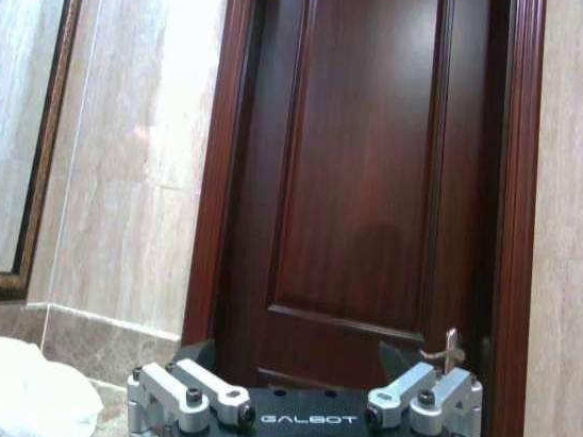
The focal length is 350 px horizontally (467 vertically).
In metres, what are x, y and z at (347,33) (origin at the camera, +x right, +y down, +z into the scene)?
(0.169, -0.418, 1.058)

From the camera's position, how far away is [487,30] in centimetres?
102.7

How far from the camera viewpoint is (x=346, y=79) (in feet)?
3.403

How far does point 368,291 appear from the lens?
95.1 cm

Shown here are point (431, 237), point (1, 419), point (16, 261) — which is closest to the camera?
point (1, 419)

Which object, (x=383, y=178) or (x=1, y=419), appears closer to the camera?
(x=1, y=419)

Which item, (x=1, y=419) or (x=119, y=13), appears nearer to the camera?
(x=1, y=419)

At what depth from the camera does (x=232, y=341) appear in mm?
953

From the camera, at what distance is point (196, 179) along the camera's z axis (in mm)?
912

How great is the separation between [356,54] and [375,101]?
123 millimetres

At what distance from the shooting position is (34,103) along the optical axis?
0.931 metres

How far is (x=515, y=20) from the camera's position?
0.938m

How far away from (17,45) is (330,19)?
90.0 cm

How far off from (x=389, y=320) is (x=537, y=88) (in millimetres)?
576

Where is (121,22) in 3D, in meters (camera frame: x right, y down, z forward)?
(-0.486, -0.421, 0.988)

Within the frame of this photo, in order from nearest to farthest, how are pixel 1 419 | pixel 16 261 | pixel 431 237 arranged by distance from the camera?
pixel 1 419 < pixel 16 261 < pixel 431 237

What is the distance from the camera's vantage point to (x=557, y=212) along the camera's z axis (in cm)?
86.3

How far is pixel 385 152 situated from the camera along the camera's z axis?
1000mm

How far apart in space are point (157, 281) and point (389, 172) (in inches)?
26.36

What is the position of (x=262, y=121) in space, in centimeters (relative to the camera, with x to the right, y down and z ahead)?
(-8.6, -21.7, 103.8)

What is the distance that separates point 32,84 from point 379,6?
101.0cm

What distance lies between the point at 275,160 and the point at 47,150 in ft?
1.888
